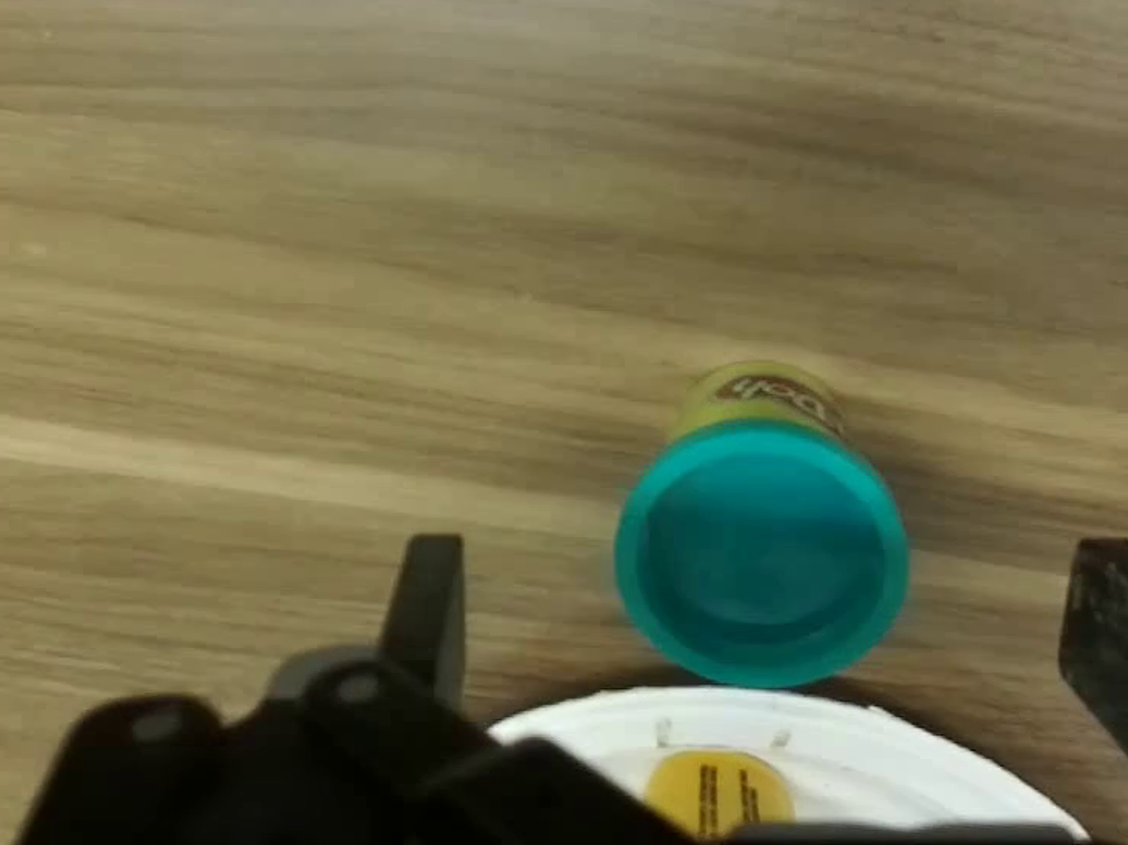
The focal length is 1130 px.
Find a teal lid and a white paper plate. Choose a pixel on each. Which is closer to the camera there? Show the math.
Teal lid: at (759, 547), depth ≈ 20.0 cm
White paper plate: at (876, 773), depth ≈ 25.0 cm
Depths: 20.0 < 25.0
Answer: teal lid
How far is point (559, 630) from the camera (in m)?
0.273
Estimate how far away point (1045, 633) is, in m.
0.252
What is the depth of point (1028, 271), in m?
0.222
